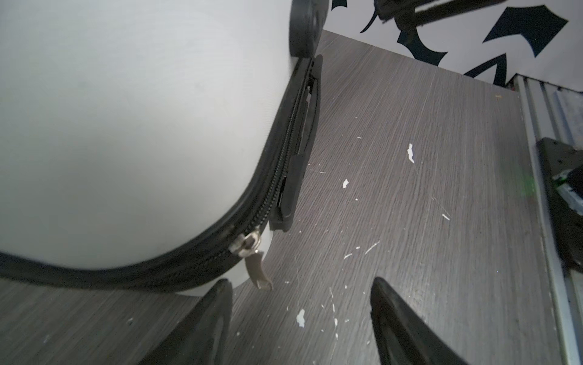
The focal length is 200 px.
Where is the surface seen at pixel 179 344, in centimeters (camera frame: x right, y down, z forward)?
(-3.7, 4.9, 6.3)

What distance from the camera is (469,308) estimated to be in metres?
0.18

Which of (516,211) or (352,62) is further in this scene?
(352,62)

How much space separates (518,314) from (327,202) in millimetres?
187

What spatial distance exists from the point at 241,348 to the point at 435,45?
0.63 m

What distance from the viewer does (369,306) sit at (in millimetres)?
174

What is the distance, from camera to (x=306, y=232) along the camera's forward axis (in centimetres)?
20.8

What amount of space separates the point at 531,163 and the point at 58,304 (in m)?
0.55

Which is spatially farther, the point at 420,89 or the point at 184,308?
the point at 420,89

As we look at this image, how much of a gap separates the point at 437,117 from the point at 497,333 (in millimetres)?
277

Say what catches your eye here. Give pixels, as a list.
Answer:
- black zip (284,151)

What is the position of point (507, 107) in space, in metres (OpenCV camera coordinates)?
(0.382, -0.115, 0.369)

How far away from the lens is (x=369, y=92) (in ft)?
1.21

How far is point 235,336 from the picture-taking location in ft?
0.51

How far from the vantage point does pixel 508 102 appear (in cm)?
38.1

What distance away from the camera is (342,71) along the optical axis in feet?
1.34

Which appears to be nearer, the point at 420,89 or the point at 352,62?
the point at 420,89

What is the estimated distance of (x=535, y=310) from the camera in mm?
180
